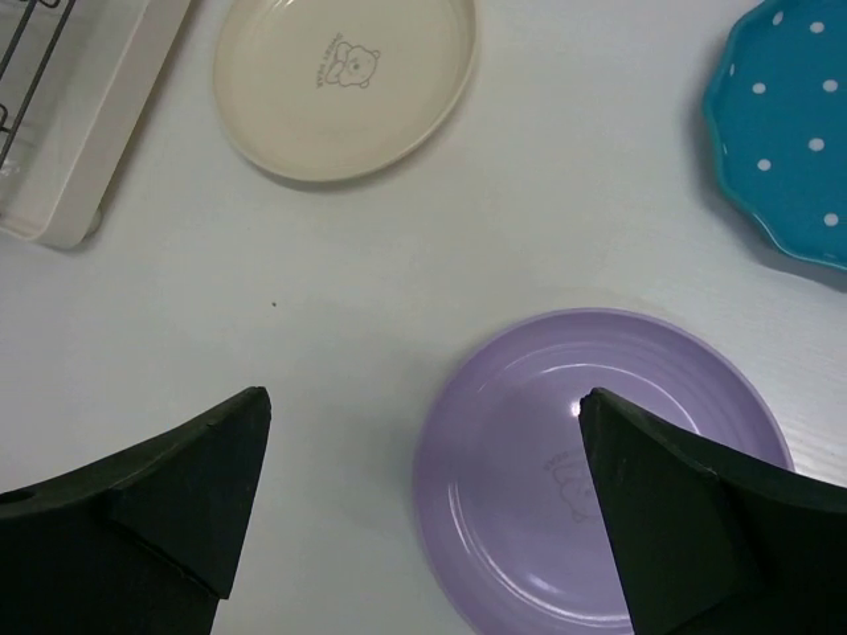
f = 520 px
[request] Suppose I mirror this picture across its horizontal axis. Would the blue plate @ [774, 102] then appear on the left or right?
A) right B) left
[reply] A
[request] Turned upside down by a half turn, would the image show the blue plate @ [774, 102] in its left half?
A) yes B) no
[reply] A
